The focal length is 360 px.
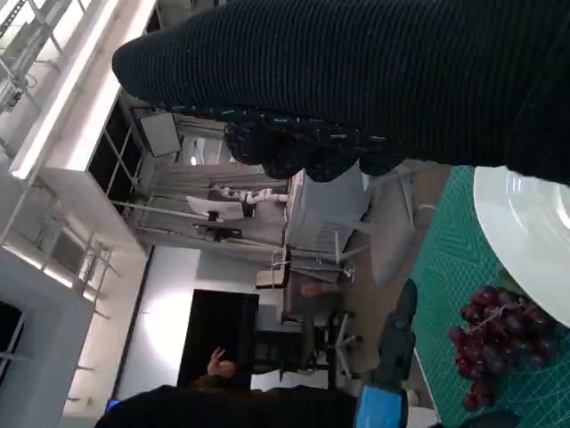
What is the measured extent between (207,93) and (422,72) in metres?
0.046

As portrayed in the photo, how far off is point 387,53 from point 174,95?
0.160ft

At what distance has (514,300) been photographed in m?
0.343

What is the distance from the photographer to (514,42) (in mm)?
57

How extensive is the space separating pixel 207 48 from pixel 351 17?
32 millimetres

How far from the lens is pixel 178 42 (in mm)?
83

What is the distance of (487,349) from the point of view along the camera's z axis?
36.5 cm

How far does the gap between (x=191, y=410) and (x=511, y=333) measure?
1.946 feet

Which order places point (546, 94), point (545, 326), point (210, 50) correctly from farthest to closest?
point (545, 326)
point (210, 50)
point (546, 94)

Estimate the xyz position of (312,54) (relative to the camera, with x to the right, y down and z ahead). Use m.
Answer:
(0.006, -0.032, 0.072)

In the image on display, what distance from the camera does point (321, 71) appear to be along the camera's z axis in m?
0.072

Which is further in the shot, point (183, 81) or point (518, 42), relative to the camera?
point (183, 81)

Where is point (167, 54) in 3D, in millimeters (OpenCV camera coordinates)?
(-27, -36, 83)

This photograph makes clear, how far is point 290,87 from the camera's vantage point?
0.247ft

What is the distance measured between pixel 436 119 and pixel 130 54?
0.073m

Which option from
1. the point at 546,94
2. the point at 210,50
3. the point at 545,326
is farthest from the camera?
the point at 545,326

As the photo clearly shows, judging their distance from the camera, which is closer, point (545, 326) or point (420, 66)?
point (420, 66)

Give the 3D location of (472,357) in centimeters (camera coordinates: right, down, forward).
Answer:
(20.4, 15.6, 38.6)

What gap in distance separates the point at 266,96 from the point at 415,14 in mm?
32

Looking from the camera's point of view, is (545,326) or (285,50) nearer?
(285,50)

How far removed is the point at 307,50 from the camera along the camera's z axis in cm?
7.2

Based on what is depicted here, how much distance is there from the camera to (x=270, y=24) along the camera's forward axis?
75mm

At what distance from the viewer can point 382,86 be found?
2.67 inches
